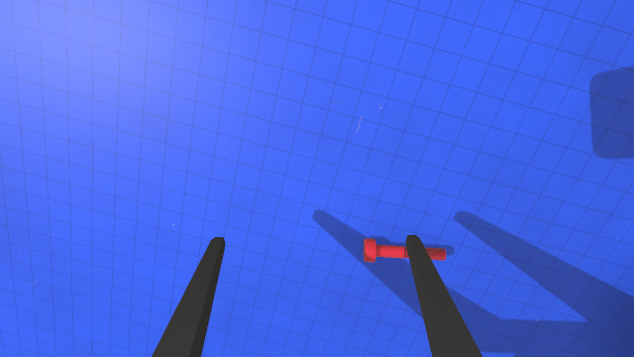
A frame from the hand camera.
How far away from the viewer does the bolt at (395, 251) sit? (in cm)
The camera is 15.2 cm from the bolt at (395, 251).
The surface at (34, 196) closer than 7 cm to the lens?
no
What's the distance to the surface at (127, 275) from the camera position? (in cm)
Somewhere near 17.7 cm.
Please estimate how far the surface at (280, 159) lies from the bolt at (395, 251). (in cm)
I get 7.1 cm.
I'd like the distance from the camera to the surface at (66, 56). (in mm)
That's 138 mm.
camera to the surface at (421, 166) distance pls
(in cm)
I'd say 14.5 cm.
